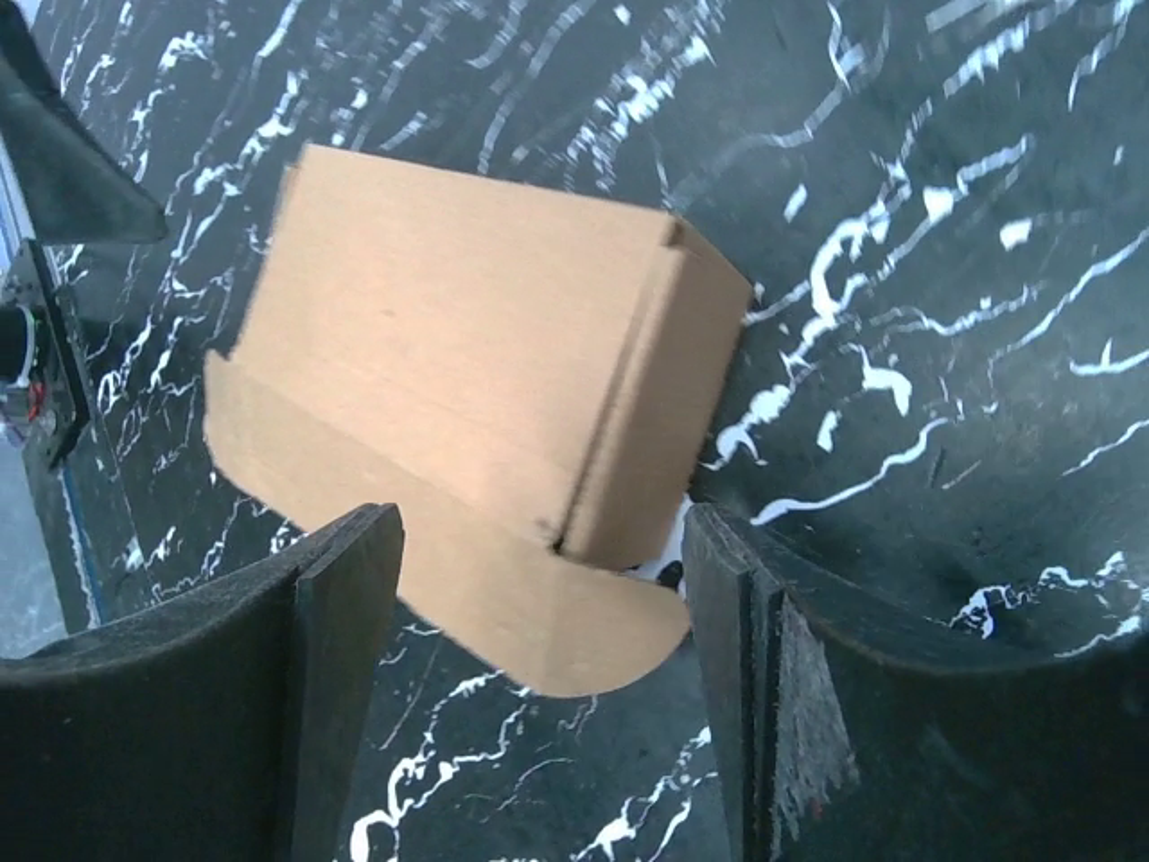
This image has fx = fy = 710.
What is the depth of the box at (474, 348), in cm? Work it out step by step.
True span ≈ 13.6 cm
Opposite edges: (423, 618), (506, 182)
Apparent span = √((506 - 423)² + (618 - 182)²) = 444 px
Distance from the camera = focal length × true span / apparent span = 710 × 13.6 / 444 = 21.7 cm
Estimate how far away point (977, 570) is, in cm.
17.9
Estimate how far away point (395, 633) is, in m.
0.302
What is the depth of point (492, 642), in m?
0.207
